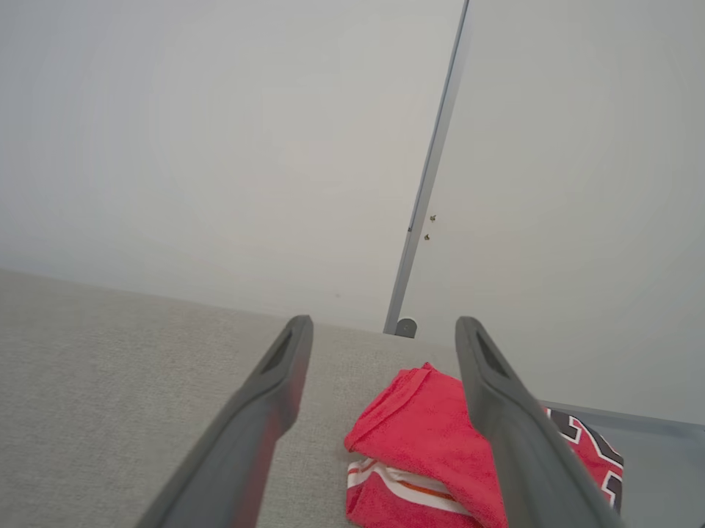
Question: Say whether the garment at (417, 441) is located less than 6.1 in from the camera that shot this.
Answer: No

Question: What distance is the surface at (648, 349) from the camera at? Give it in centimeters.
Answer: 75.4

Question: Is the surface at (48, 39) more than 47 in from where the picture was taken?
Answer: No

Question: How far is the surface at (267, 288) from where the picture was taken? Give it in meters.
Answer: 0.666

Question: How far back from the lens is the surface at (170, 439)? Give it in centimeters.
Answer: 28.1

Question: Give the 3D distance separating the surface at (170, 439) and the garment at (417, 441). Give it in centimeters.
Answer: 18.6

